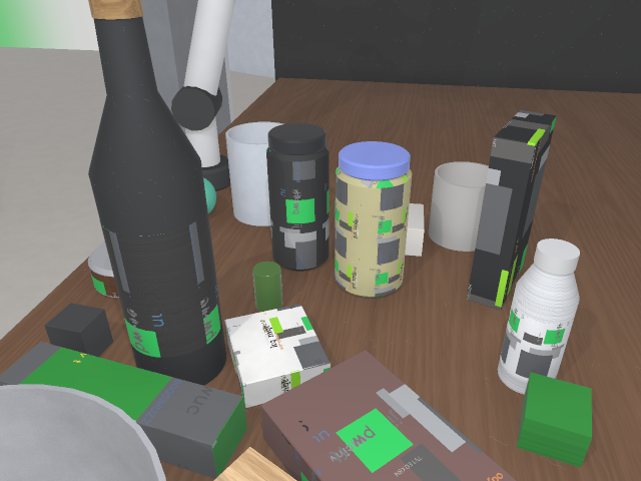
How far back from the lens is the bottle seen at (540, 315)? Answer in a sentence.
Measured from the camera, the bottle seen at (540, 315) is 0.388 m away.
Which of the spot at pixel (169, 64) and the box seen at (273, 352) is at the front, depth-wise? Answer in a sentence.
Comparing the spot at pixel (169, 64) and the box seen at (273, 352), the smaller distance from the camera belongs to the box seen at (273, 352).
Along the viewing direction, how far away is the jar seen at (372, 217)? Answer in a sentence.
Looking through the camera, the jar seen at (372, 217) is about 0.491 m away.
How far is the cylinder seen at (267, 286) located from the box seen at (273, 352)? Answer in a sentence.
Measured point to point, the cylinder seen at (267, 286) and the box seen at (273, 352) are 0.088 m apart.
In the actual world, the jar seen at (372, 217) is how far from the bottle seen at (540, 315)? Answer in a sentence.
The distance from the jar seen at (372, 217) to the bottle seen at (540, 315) is 0.174 m.
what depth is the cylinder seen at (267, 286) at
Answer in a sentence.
The z-distance from the camera to the cylinder seen at (267, 286) is 0.508 m.
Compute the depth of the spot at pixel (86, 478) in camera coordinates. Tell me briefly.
The depth of the spot at pixel (86, 478) is 0.319 m.
